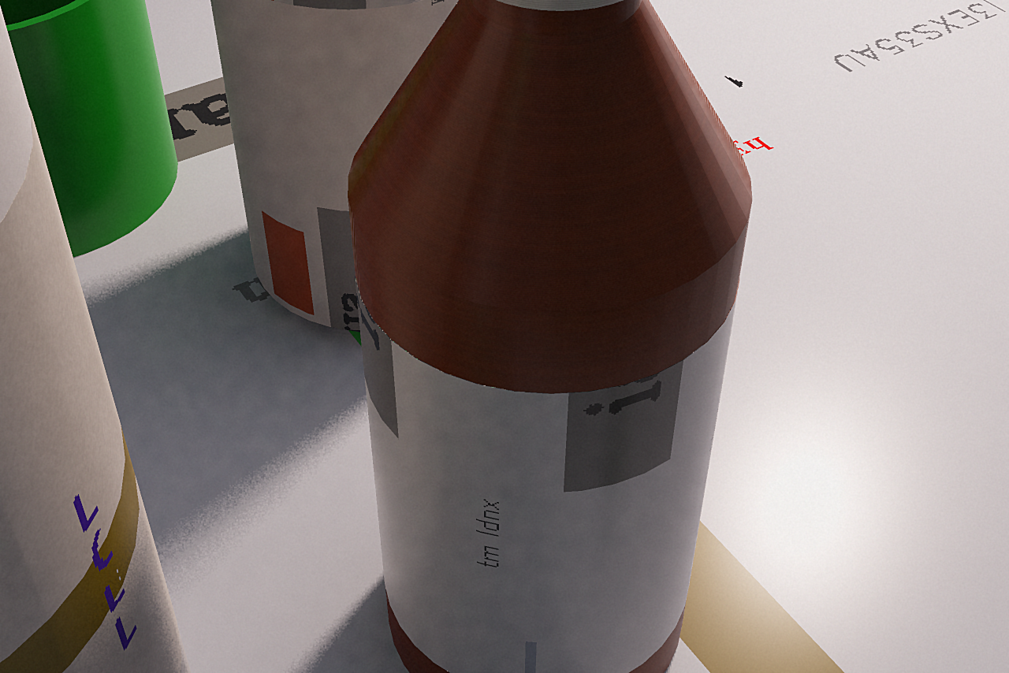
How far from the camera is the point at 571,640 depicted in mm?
256

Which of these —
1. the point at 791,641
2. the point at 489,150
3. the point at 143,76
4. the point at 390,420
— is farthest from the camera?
the point at 143,76

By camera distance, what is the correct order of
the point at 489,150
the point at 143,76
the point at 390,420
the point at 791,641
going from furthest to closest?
the point at 143,76
the point at 791,641
the point at 390,420
the point at 489,150

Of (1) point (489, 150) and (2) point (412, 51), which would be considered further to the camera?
(2) point (412, 51)

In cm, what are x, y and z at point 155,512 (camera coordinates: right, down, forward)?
(-8.5, 4.3, 32.2)

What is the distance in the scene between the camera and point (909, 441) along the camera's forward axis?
1.116 feet

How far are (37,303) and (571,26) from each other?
8.2 centimetres

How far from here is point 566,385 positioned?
20.7cm

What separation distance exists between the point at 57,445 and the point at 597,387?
81 mm

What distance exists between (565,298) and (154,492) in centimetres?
16.8

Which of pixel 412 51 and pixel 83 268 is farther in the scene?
pixel 83 268

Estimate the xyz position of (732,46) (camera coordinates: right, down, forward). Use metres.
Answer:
(0.083, -0.106, 0.482)

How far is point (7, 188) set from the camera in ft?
0.516

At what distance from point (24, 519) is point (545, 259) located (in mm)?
81

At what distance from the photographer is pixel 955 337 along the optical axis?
369 millimetres

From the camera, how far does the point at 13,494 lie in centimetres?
17.1

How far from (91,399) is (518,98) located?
0.246 ft

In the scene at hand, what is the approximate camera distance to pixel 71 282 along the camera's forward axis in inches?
7.17

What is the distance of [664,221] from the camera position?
0.198 metres

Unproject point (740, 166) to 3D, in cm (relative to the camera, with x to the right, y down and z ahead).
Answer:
(3.9, -2.8, 21.7)

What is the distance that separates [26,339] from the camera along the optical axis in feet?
0.544

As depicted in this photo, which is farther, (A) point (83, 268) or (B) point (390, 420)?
(A) point (83, 268)

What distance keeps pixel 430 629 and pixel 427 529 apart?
33mm
